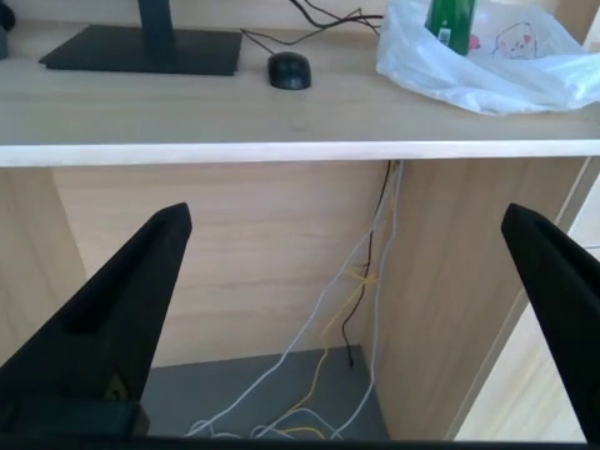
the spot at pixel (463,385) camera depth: 724 mm
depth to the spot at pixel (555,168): 492 mm
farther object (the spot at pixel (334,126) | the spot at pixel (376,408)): the spot at pixel (376,408)
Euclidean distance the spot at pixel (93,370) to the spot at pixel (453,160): 725 mm
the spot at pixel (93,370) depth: 75 mm
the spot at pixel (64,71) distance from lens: 497 mm
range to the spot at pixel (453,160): 715 mm
